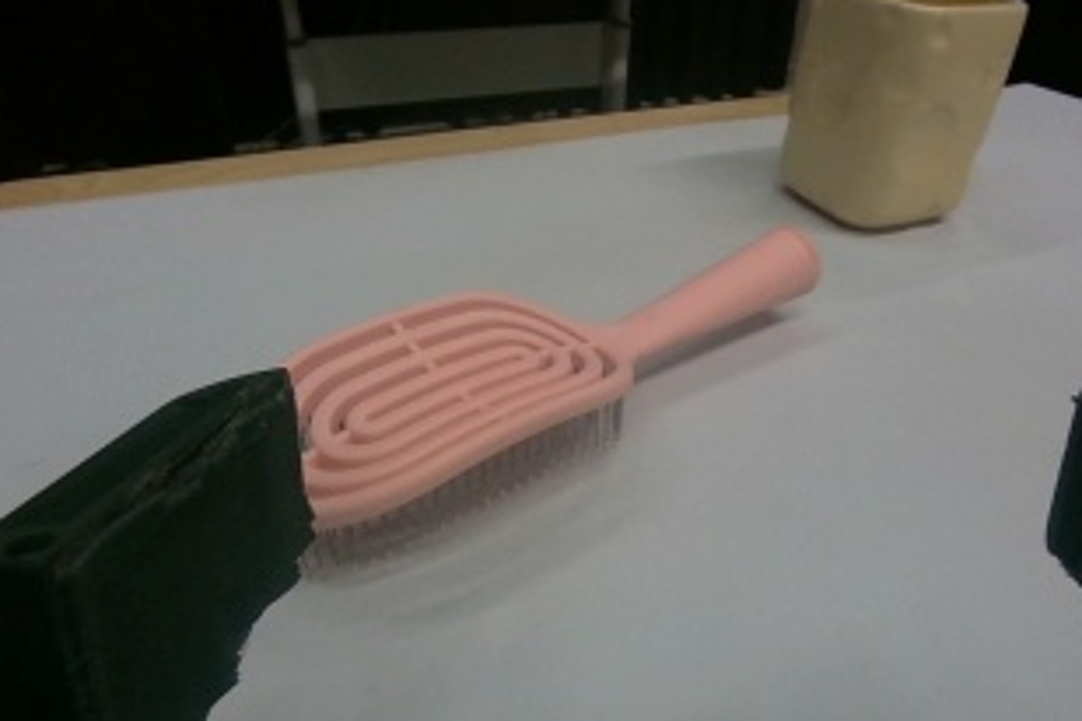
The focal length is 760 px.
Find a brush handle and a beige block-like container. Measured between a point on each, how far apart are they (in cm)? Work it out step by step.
Brush handle: pixel (768, 274), depth: about 29.6 cm
Beige block-like container: pixel (908, 50), depth: about 34.5 cm
Gap across the image: about 13.2 cm
Depth gap = 34.5 - 29.6 = 4.9 cm
Distance = sqrt(gap across the image^2 + depth gap^2) = sqrt(13.2^2 + 4.9^2) = 14.1 cm
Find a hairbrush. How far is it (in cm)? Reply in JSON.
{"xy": [463, 390], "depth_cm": 21.8}
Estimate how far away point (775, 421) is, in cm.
26.8
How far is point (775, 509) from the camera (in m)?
0.233
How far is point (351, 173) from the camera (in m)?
0.427
